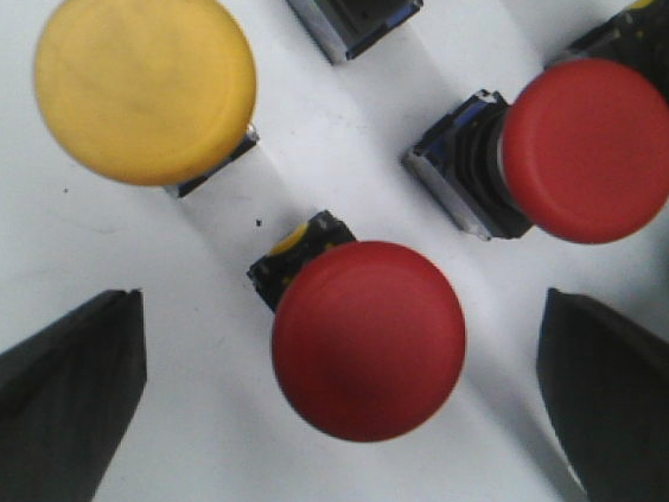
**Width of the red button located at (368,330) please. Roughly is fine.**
4 centimetres

